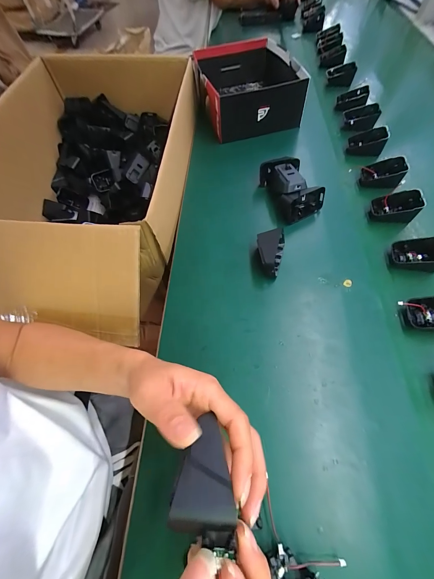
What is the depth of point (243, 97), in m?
0.525
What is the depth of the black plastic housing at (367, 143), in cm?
50.5
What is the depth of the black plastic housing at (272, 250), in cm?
37.2
